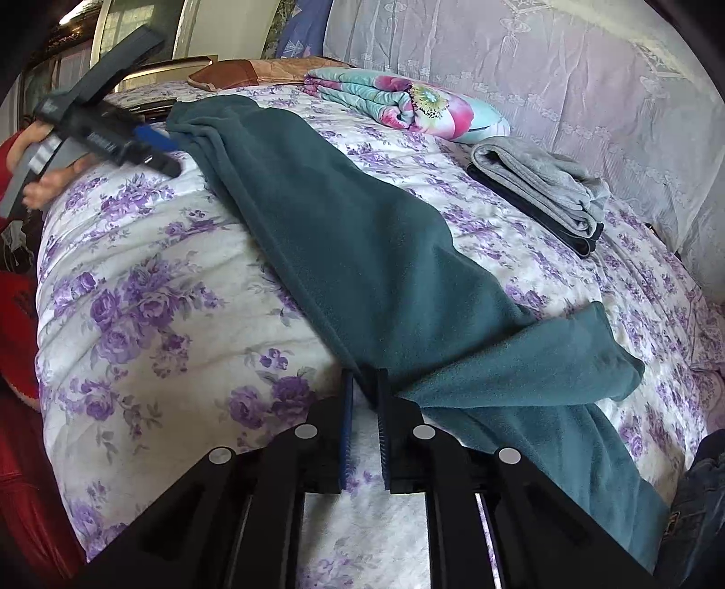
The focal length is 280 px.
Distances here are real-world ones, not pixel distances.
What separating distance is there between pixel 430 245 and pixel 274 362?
0.368ft

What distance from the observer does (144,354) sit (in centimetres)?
8.7

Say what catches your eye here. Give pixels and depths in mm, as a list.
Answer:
- rolled flowered quilt (399, 102): 420 mm
- teal pants (363, 254): 154 mm
- floral bedspread (150, 317): 97 mm
- folded grey garment (539, 186): 320 mm

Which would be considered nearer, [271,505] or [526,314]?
[271,505]

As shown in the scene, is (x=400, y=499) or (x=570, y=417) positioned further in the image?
(x=570, y=417)

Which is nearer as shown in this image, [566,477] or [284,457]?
[284,457]

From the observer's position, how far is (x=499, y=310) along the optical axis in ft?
0.486

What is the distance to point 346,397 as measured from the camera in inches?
3.73

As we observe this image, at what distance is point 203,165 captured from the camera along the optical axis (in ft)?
0.638

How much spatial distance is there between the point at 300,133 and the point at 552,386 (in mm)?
287

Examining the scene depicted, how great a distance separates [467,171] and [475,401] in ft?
1.330

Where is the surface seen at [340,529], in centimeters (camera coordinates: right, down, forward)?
(-0.7, 7.2, 7.0)

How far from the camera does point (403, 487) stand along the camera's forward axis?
0.066 m

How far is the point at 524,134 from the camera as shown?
0.587 m

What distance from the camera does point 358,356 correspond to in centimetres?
11.9

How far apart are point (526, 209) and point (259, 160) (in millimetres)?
372

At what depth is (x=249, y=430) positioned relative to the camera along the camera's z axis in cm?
8.6

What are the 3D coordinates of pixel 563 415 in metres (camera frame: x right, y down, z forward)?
(0.114, 0.061, 0.121)
